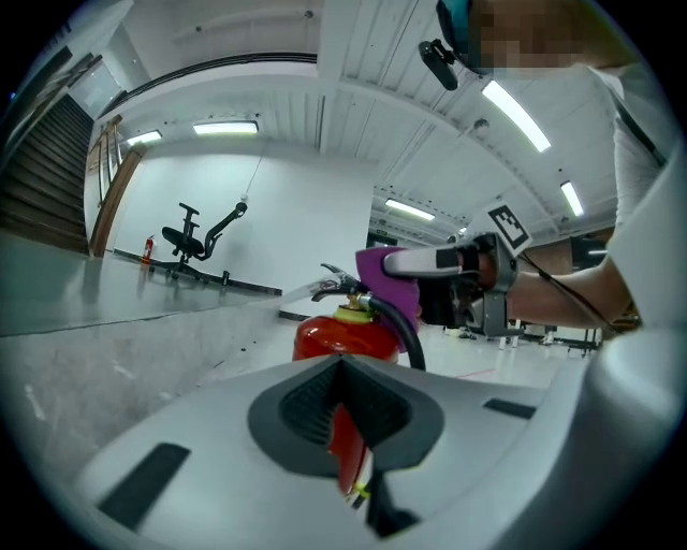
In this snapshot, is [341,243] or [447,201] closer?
[341,243]

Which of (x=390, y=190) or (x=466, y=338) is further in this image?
(x=390, y=190)

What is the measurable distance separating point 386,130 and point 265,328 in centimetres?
294.4

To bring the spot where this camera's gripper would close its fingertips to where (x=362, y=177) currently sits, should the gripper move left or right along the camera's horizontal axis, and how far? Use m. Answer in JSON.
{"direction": "right", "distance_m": 0.325}

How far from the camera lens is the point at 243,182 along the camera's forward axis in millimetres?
2063

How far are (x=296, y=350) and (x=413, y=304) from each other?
13.4cm

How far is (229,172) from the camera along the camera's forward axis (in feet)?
6.670

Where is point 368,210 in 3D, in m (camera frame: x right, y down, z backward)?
(0.411, -0.994, -2.368)

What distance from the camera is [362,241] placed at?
229.7 centimetres

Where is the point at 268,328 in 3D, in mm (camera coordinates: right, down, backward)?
(-697, 512, -1432)

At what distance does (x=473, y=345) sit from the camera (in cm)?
186.2

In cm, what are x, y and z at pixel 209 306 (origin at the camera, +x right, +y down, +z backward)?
(-55.4, 13.5, -56.5)

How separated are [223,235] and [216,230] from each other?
48.6 centimetres

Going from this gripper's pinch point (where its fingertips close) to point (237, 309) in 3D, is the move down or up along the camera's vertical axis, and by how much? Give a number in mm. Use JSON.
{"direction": "down", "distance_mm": 136}

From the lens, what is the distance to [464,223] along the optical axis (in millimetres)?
3649

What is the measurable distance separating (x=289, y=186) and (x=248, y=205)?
66.2cm

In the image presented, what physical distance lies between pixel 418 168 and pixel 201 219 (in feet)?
11.916

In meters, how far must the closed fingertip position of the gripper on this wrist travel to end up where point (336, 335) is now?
0.041

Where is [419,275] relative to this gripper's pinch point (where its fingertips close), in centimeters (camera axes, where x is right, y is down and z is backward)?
(7.0, -5.3, -4.5)

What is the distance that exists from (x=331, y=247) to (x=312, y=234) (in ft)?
1.014

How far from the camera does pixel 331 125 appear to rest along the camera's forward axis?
6.175ft

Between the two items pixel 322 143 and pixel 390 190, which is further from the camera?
pixel 390 190

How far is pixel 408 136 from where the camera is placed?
1.850 m

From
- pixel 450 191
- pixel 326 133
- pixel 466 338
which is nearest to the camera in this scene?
pixel 326 133

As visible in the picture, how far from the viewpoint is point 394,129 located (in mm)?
1784

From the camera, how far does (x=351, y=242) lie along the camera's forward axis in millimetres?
2264

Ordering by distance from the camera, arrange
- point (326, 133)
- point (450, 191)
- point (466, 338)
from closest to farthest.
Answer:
point (326, 133), point (466, 338), point (450, 191)
